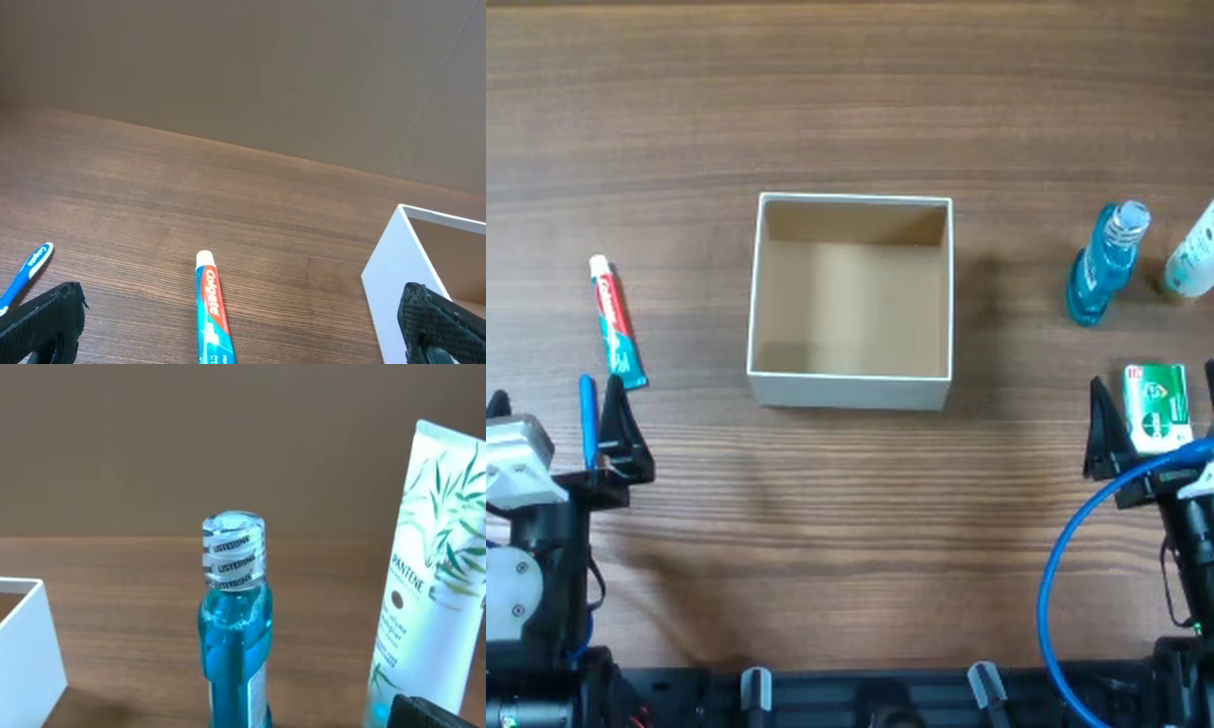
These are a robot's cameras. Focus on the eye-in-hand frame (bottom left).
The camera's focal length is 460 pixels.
Looking through the camera, the blue mouthwash bottle at <234, 663> is about 224 millimetres away.
Looking through the camera, the spot at <323, 509> is about 610 millimetres away.
Of the spot at <160, 414> and the white tube at <439, 589>, the shallower in depth is the white tube at <439, 589>.
The distance from the camera to the spot at <87, 561> comes out to 572 millimetres.
The camera sees the spot at <177, 499> at a depth of 613 millimetres.
The depth of the spot at <329, 479> is 590 millimetres.
